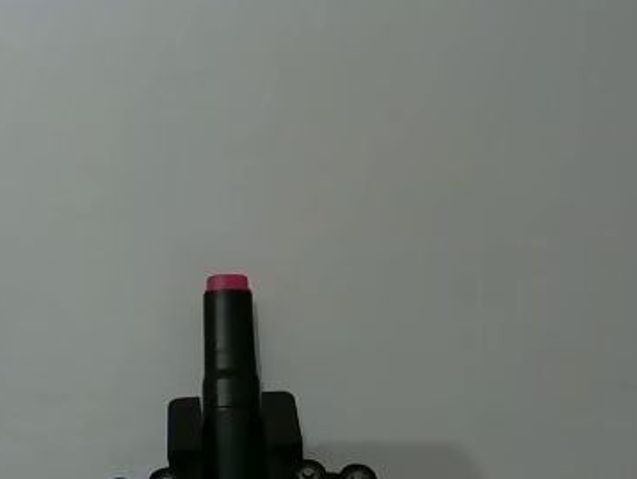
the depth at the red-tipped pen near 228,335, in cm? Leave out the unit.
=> 17
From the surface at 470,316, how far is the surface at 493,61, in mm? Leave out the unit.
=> 100
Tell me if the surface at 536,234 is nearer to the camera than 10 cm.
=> no
